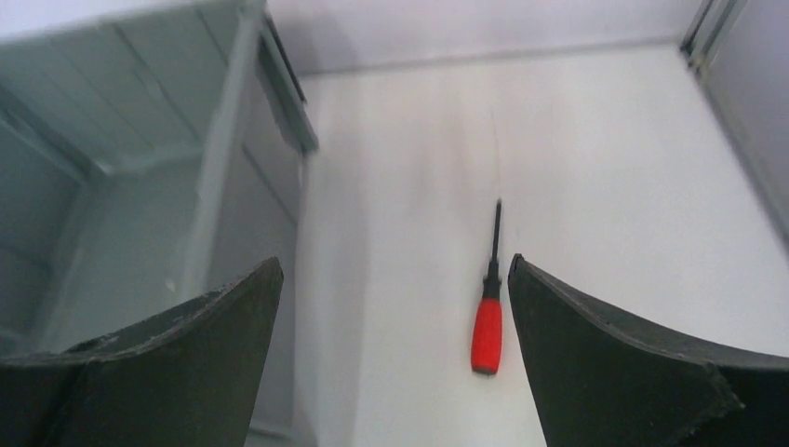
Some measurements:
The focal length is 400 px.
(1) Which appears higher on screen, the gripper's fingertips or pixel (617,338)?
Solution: In the photo, the gripper's fingertips appear higher than pixel (617,338).
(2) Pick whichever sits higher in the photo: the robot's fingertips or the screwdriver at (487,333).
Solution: The robot's fingertips are higher in the photo.
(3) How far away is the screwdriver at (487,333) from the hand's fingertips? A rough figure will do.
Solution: 182 mm, roughly.
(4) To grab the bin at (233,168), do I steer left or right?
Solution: Looks like left.
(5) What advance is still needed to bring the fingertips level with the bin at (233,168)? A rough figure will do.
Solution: Around 102 mm forward.
